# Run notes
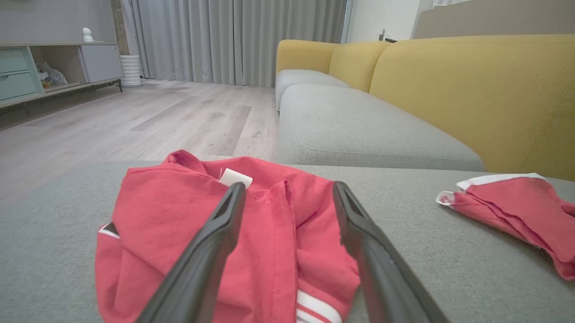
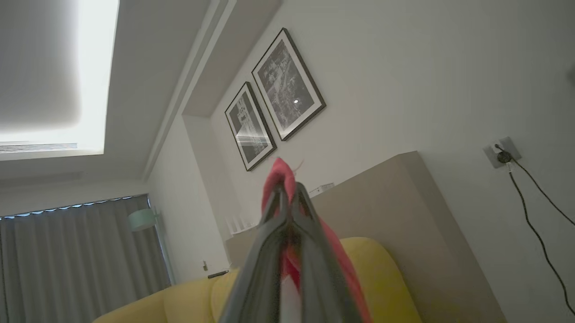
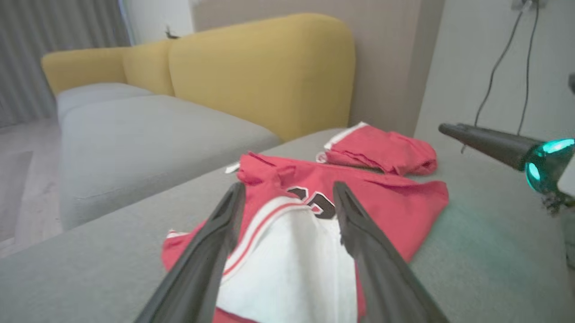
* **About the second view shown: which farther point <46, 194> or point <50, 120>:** point <46, 194>
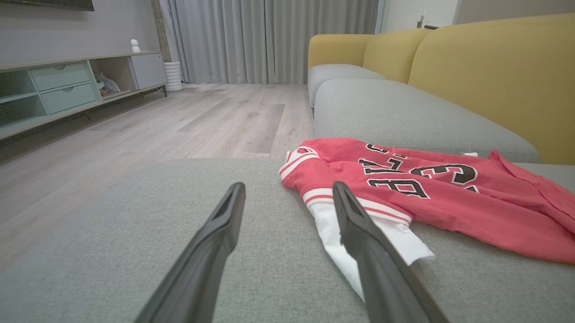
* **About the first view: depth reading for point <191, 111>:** 188 centimeters
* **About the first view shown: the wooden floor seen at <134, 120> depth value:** 157 centimeters
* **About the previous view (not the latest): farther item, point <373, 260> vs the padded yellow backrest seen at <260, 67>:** the padded yellow backrest seen at <260, 67>
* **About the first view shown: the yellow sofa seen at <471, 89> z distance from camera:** 72 centimeters
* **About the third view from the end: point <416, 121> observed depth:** 99 centimeters
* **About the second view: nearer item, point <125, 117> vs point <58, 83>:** point <58, 83>
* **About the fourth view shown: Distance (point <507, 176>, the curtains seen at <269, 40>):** 352 centimeters
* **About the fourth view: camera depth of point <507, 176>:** 28 centimeters
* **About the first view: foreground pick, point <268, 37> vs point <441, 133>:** point <441, 133>
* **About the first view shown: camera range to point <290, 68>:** 258 centimeters
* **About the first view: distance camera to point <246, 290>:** 13 centimeters
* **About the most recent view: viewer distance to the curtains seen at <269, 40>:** 317 centimeters
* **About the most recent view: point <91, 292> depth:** 18 centimeters
